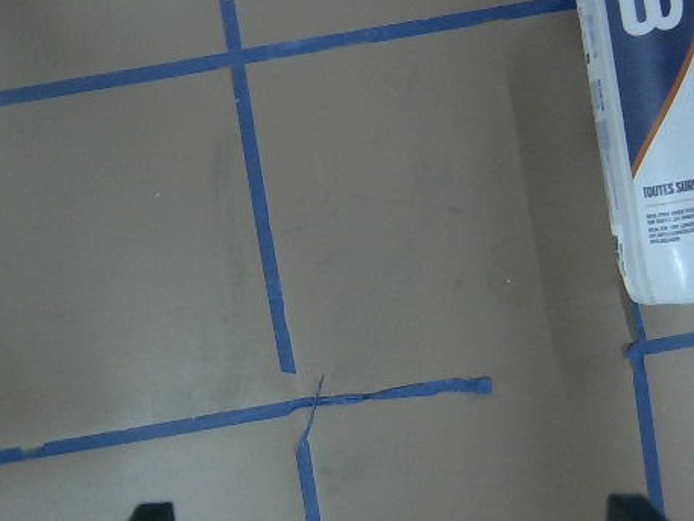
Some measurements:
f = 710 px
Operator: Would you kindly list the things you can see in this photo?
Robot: I can see strips of blue tape, a navy and white printed container, a brownish-grey surface and two dark gripper tips.
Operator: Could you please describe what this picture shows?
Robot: A brownish-grey surface is marked with a rough grid of blue tape, with part of a navy and white container at the upper right and dark gripper tips at the bottom edge.
Operator: Please report the distance between the lens and the point at (416, 309). I need it in cm. Leave out the unit.
Robot: 48.8
Operator: Using depth, how far is the point at (617, 237) from the can located at (658, 122), in cm? Leave out the unit.
Robot: 7.7
Operator: How much distance separates the camera from the can located at (658, 122), in cm? Leave out the unit.
Robot: 41.7
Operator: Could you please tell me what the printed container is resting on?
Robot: The brownish-grey surface
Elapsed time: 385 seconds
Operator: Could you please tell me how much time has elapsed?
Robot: 385 seconds
Operator: quick q: the point at (538, 216) farther from cam than the point at (643, 508)? Return a boolean.
Robot: true
